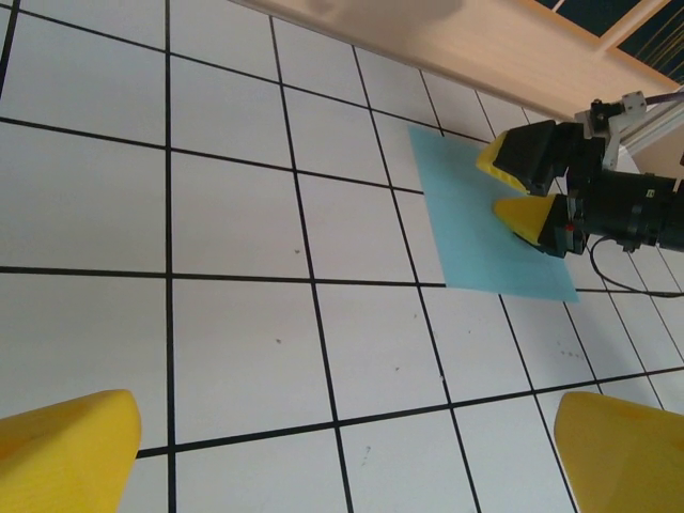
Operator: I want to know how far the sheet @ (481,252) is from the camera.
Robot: In camera coordinates, the sheet @ (481,252) has a depth of 42 centimetres.
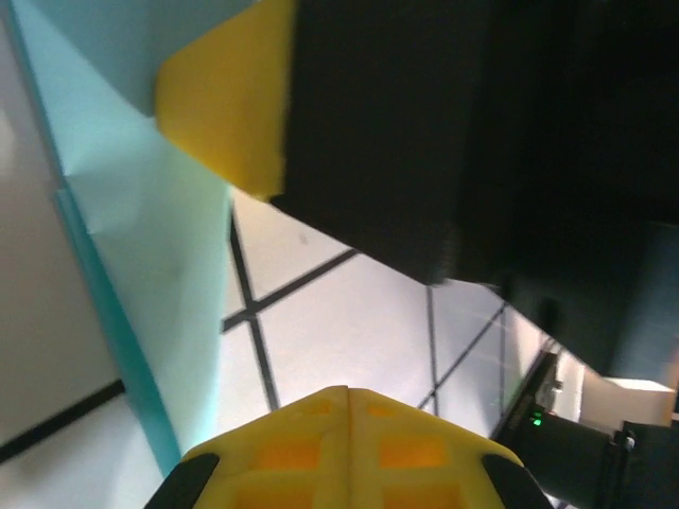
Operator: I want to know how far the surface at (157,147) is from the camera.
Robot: In camera coordinates, the surface at (157,147) has a depth of 9 centimetres.
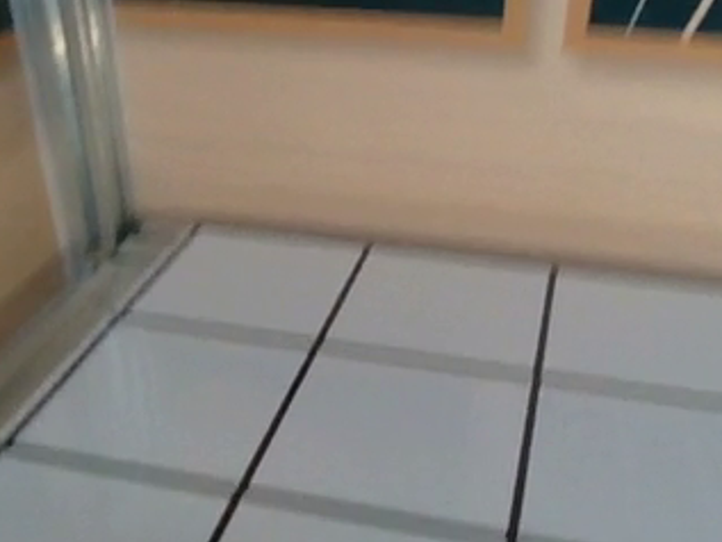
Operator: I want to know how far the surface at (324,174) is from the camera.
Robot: In camera coordinates, the surface at (324,174) has a depth of 52 centimetres.
